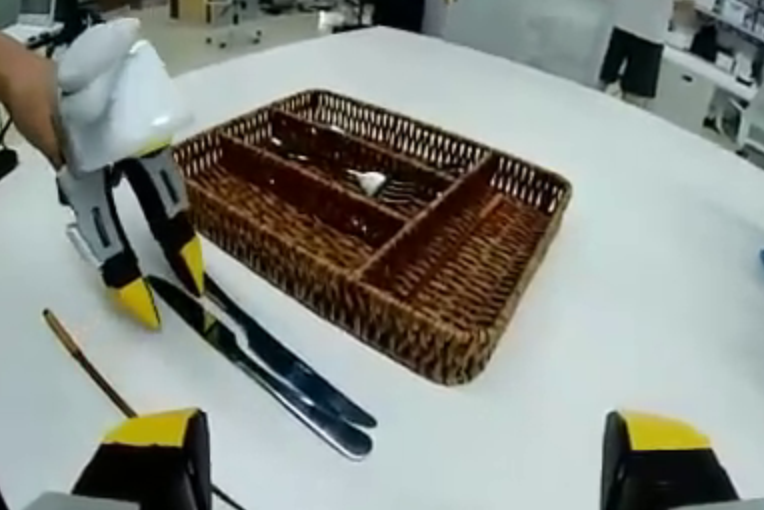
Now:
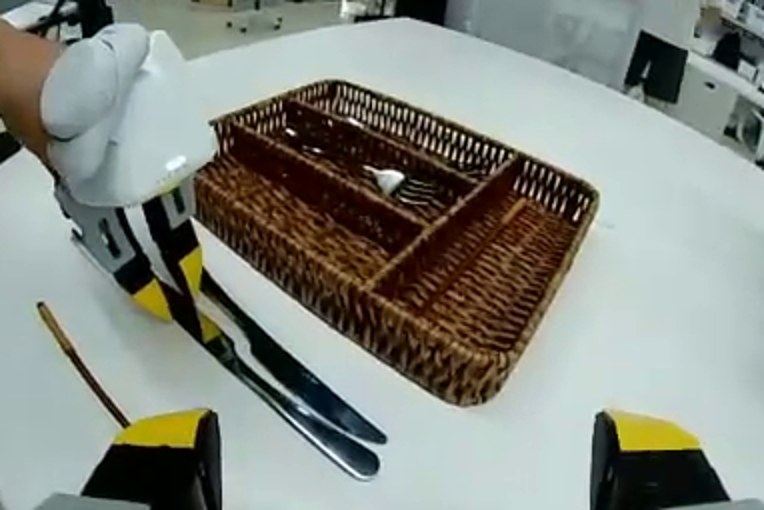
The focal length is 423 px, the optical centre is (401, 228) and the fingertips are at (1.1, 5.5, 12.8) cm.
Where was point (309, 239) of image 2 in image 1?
[298, 239]
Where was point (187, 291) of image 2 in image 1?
[190, 282]
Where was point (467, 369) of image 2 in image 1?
[450, 347]
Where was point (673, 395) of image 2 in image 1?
[660, 372]
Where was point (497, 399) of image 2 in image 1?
[481, 376]
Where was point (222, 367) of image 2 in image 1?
[225, 359]
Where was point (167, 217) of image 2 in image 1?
[162, 205]
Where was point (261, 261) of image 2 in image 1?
[255, 260]
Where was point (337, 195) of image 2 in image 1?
[323, 196]
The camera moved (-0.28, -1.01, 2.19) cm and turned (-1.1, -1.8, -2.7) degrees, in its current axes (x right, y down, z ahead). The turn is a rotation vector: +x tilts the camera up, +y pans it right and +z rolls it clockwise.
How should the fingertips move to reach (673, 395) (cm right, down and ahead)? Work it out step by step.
Match in image 1: (660, 372)
Lens distortion: too large to triangulate
Estimated depth ≈ 27.2 cm
Right of the camera ≈ 22.0 cm
Down from the camera ≈ 13.5 cm
From the fingertips = (right, down, depth) - fingertips = (22.0, 13.5, 27.2) - (1.1, 5.5, 12.8) = (20.9, 8.0, 14.4) cm
Between the fingers? no
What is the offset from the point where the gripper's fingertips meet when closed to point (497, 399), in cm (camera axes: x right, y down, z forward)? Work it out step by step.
Match in image 1: (481, 376)
Lens distortion: too large to triangulate
Estimated depth ≈ 26.0 cm
Right of the camera ≈ 6.3 cm
Down from the camera ≈ 11.3 cm
From the fingertips = (right, down, depth) - fingertips = (6.3, 11.3, 26.0) - (1.1, 5.5, 12.8) = (5.2, 5.8, 13.2) cm
Between the fingers? no
